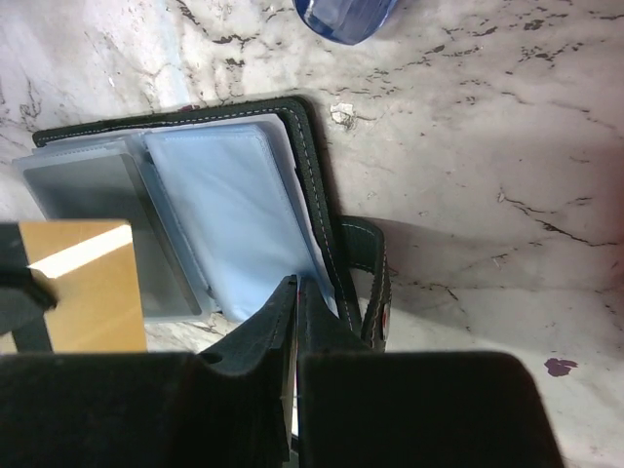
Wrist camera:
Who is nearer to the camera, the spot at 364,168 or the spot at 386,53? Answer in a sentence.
Between the spot at 364,168 and the spot at 386,53, the lens is nearest to the spot at 386,53.
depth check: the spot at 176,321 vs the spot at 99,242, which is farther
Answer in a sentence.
Between the spot at 176,321 and the spot at 99,242, the greater distance from the camera belongs to the spot at 176,321.
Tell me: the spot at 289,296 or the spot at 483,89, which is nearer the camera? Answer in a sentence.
Of the spot at 289,296 and the spot at 483,89, nearest the camera position is the spot at 483,89.
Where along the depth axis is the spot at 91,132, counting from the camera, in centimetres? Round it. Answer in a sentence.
Along the camera's viewing axis, the spot at 91,132 is 17cm out.
